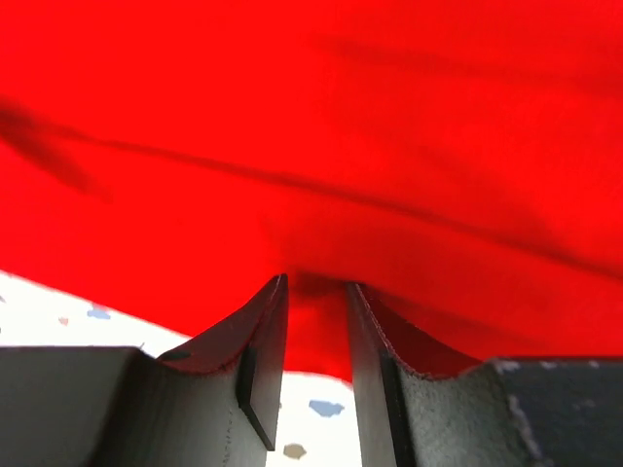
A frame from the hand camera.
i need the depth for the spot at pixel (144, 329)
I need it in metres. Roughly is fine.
Somewhere near 0.20 metres.
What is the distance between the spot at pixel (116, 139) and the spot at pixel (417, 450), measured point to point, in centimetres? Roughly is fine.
Roughly 16 centimetres.
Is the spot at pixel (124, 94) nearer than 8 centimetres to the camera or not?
no
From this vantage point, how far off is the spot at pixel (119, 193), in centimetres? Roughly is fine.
Around 17 centimetres.
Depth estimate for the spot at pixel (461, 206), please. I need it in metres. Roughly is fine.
That's 0.13 metres.
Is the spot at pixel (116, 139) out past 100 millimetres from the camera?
yes
